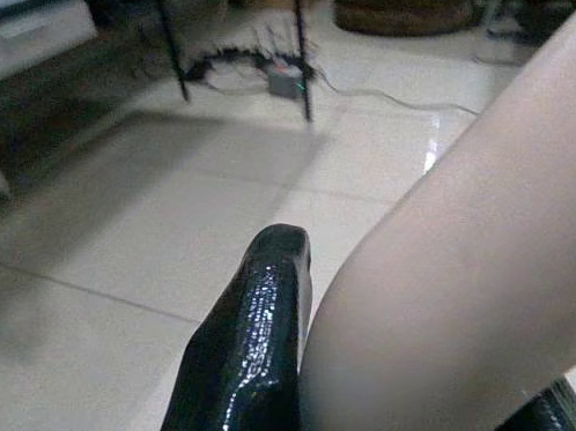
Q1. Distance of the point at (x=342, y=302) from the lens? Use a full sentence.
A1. Relative to the camera, the point at (x=342, y=302) sits at a depth of 6.3 cm.

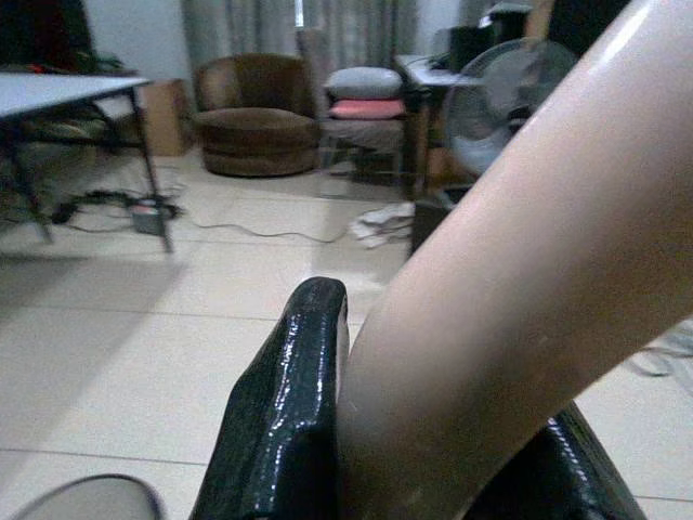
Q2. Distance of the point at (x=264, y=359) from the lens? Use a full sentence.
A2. Relative to the camera, the point at (x=264, y=359) sits at a depth of 6.6 cm.

